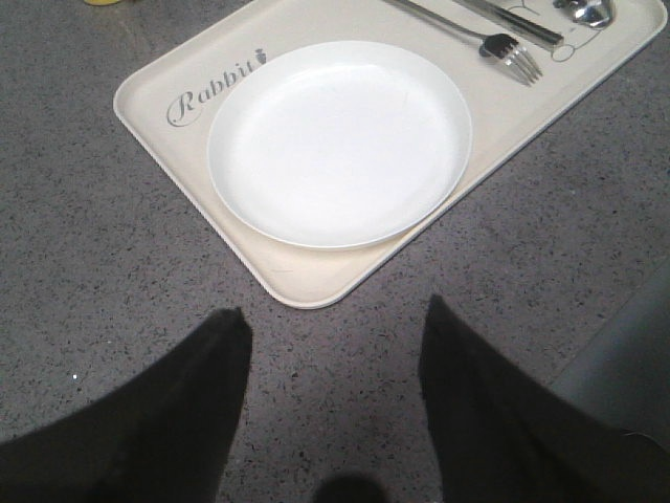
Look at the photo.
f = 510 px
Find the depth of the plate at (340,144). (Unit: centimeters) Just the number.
37.2
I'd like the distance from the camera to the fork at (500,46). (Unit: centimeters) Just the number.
39.8
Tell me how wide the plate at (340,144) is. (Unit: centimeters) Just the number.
18.2
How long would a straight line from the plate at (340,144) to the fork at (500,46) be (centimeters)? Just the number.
14.9
